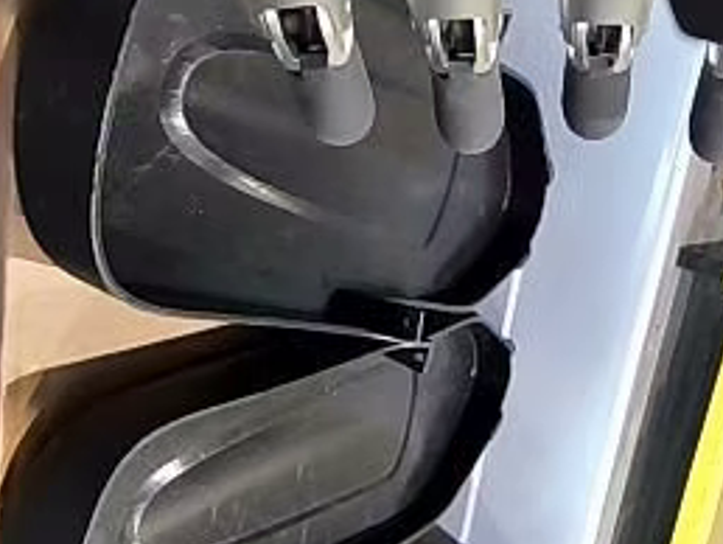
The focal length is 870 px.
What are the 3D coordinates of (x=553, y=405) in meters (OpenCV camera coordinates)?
(0.109, 0.076, 0.483)

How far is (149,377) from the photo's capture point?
32.3cm

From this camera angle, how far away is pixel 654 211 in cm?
44.1

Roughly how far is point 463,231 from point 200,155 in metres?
0.172

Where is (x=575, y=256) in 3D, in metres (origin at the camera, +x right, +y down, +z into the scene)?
(0.117, -0.009, 0.466)

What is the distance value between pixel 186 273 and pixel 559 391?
25.1 centimetres

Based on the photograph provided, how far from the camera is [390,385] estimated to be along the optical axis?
43.0 centimetres

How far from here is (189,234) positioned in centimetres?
30.7

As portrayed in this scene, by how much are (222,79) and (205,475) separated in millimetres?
149

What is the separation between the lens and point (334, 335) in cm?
34.9

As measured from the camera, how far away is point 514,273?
1.602 ft

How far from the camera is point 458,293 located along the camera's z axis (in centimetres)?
43.5

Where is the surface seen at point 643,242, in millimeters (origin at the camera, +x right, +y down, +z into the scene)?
(148, -16, 446)

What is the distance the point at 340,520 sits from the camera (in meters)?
0.416

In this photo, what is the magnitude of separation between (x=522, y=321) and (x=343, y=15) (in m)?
0.360

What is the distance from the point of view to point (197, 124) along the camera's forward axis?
304 mm

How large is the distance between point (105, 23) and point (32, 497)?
0.143 m
